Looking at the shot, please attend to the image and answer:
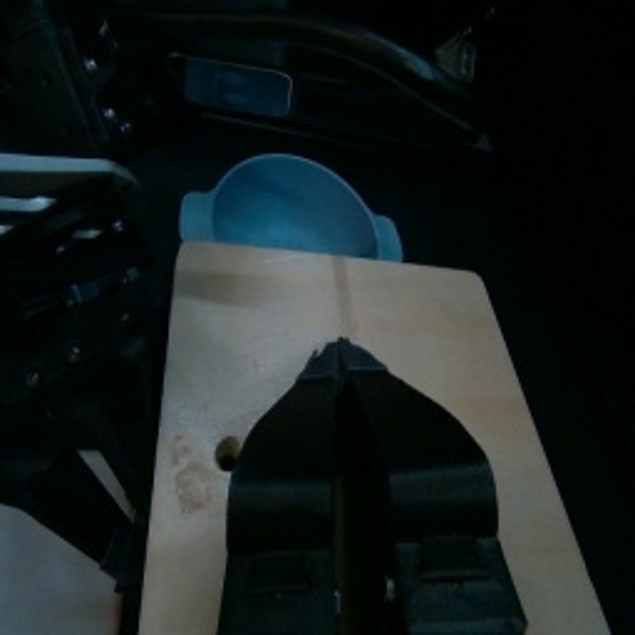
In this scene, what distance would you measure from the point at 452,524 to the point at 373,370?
46mm

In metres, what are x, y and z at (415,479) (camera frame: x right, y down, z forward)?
(0.018, 0.023, 0.073)

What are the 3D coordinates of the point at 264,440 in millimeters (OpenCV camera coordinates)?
(-12, 20, 83)

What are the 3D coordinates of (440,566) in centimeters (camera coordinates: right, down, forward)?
(2.2, 3.4, 7.0)

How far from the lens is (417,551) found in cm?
7.1

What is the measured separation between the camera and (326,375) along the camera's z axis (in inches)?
4.38

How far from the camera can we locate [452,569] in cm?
6.9

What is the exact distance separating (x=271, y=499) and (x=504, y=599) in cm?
4.2

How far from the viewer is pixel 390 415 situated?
91mm

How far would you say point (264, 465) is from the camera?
0.08 meters

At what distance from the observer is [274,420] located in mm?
90

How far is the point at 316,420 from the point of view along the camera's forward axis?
0.297ft

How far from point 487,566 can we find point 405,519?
15mm

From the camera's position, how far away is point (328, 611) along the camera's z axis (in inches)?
2.58

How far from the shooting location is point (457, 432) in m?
0.08
